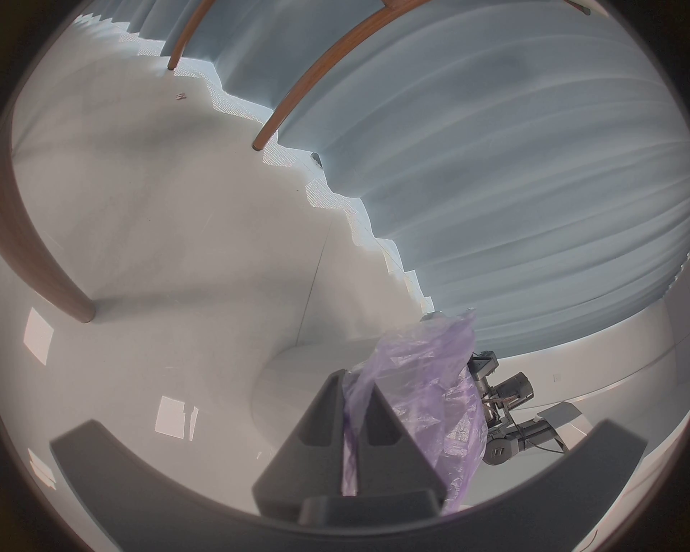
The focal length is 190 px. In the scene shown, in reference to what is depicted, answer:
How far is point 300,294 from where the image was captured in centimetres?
34.5

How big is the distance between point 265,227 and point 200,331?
208 millimetres

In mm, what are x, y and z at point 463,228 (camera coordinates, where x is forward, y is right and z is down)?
(552, 400, -163)

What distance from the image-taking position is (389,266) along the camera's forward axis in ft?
2.256

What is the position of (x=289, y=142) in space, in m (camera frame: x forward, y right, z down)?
(0.367, -0.129, -0.314)

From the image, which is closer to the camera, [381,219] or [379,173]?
[379,173]

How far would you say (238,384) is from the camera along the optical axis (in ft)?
0.705

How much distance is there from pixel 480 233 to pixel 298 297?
598 mm

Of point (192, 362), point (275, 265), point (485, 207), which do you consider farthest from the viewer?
point (485, 207)

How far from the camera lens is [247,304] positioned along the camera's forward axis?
0.858 feet

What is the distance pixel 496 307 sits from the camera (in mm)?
818

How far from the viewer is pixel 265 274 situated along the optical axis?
0.982 ft

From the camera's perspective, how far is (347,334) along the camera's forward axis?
41.5 centimetres

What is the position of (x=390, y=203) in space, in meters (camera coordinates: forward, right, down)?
(0.529, 0.138, -0.218)

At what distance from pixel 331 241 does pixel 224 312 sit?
301mm

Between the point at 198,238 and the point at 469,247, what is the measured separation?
721 millimetres

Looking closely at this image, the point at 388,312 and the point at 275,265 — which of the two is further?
the point at 388,312

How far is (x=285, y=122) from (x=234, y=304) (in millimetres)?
398

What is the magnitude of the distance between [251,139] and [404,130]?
341 mm

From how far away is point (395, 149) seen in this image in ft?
1.139

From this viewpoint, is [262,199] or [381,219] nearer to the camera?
[262,199]

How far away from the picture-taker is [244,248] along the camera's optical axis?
0.281 metres

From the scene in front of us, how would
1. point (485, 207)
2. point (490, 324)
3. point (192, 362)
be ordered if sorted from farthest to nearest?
point (490, 324) > point (485, 207) > point (192, 362)
